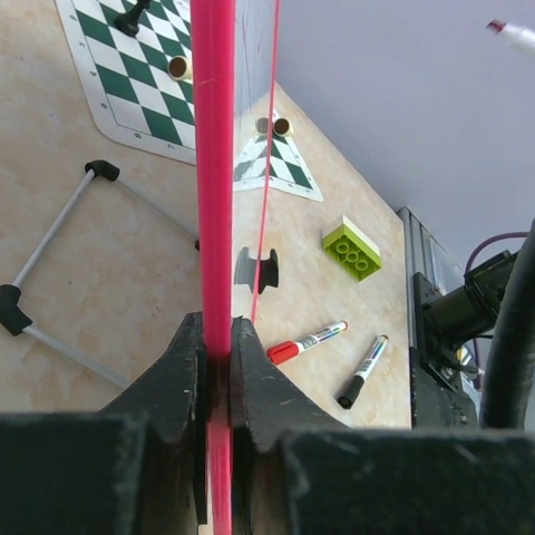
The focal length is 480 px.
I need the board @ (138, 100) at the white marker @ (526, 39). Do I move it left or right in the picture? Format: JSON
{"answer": "right"}
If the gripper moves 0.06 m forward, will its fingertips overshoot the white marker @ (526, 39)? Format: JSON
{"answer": false}
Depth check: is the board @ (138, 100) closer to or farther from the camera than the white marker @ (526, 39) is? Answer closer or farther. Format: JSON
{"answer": "farther"}
